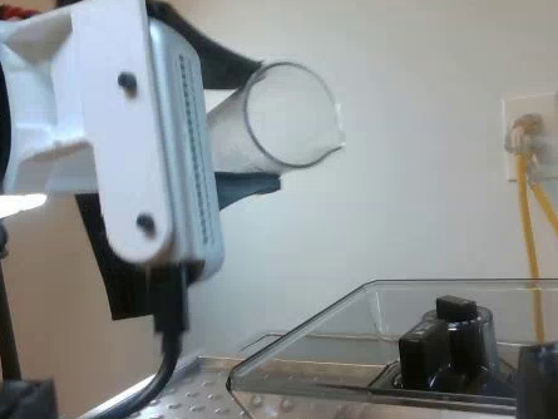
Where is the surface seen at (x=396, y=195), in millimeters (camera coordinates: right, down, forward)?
(181, -22, 1181)

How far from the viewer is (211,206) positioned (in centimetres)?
25.6

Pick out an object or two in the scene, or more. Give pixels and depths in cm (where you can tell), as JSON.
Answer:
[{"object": "measuring glass", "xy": [284, 118]}, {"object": "bean hopper", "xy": [429, 358], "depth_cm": 32.9}]

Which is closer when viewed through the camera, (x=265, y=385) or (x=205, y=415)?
(x=265, y=385)

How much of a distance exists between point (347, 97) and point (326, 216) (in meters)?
0.192

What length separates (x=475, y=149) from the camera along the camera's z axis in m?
1.118

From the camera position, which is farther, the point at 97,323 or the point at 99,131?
the point at 97,323

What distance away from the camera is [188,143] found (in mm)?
247

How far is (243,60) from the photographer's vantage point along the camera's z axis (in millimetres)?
351

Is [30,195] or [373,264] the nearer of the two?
[30,195]

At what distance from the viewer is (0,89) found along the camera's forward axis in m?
0.269

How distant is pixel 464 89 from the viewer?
1111 mm

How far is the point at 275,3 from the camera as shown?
1225mm

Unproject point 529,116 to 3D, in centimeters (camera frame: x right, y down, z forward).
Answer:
(34.7, -12.9, 107.3)

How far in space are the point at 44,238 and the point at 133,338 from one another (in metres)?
0.277

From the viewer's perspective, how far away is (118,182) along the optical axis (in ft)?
0.798

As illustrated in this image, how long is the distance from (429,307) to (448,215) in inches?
28.83

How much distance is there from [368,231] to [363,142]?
14.0 cm
